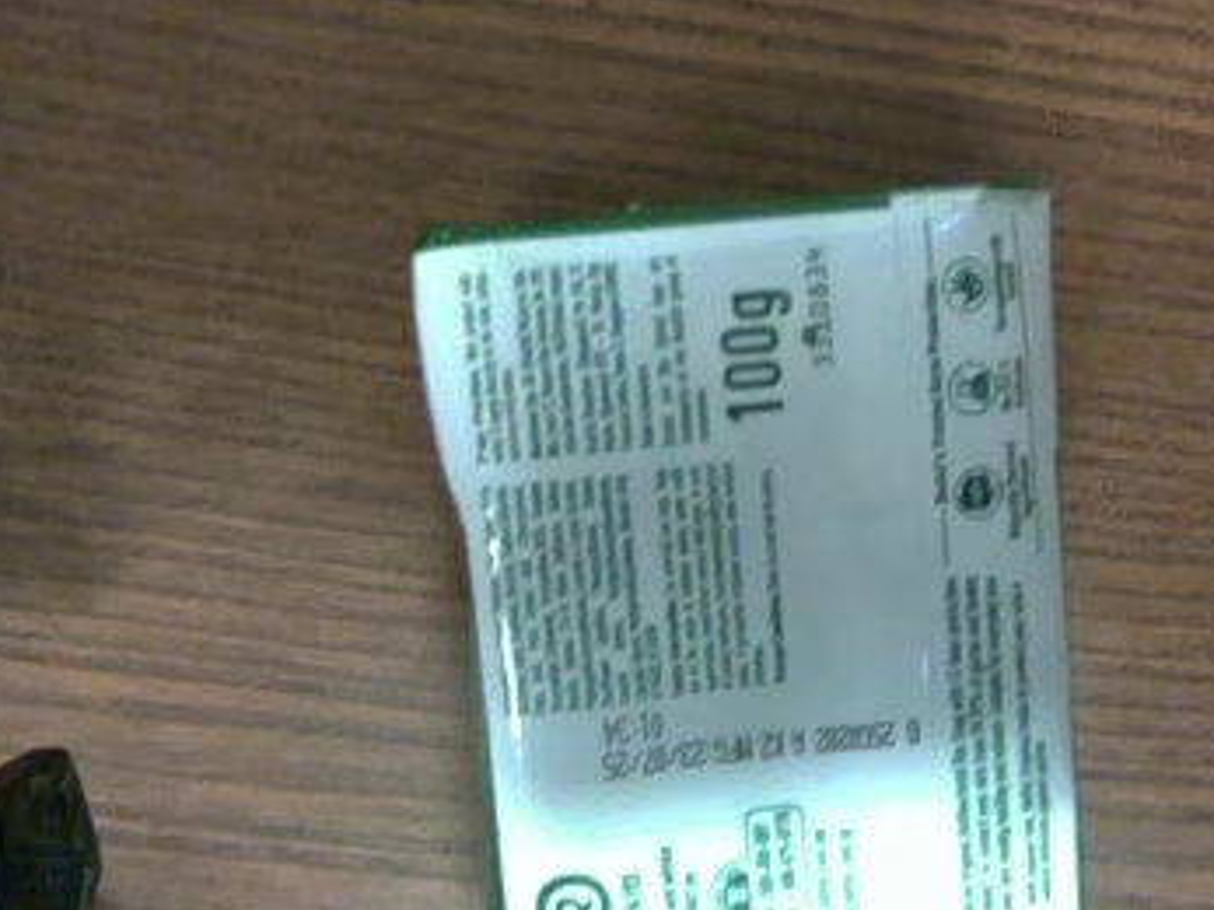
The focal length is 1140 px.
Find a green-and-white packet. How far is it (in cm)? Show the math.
Pixel: (739, 390)
Edge pixels: (478, 635), (1062, 607)
Size in pixels = √((1062 − 478)² + (635 − 607)²) = 585 px
Physical size ≈ 5.1 cm
Depth = focal length × physical size ÷ size in pixels = 1140 × 5.1 ÷ 585 = 9.9 cm
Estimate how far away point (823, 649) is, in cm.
9.8
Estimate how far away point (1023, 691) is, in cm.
10.0
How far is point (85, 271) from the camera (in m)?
0.117
